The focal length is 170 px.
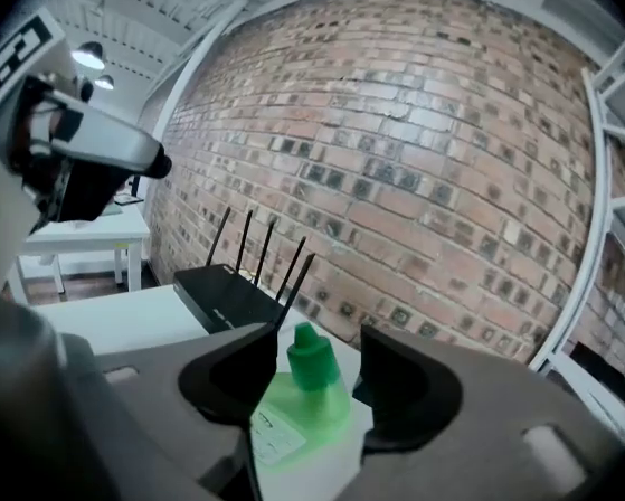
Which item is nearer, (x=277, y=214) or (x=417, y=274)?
(x=417, y=274)

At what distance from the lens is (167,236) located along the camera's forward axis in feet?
3.037

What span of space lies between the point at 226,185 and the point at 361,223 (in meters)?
0.553

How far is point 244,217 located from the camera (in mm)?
575

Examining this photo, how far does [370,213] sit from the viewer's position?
15.34 inches

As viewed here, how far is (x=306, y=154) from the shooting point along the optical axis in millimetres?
453

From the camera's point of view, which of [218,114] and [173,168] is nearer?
[218,114]

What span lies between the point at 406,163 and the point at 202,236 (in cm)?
82.9

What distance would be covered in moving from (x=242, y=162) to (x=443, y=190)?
656 millimetres

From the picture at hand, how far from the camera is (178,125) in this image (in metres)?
0.904

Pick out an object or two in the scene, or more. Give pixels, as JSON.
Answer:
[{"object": "bottle", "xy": [314, 407]}]

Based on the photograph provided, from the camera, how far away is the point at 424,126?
12.12 inches

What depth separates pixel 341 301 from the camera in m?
0.436

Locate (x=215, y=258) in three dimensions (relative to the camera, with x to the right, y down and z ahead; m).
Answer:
(-0.414, 0.039, 0.669)

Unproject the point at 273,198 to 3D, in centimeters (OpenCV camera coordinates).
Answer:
(-12.4, -16.4, 51.3)

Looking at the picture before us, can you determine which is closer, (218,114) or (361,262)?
(361,262)

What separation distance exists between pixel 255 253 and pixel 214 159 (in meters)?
0.511

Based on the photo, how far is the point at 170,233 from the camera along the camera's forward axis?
0.897m
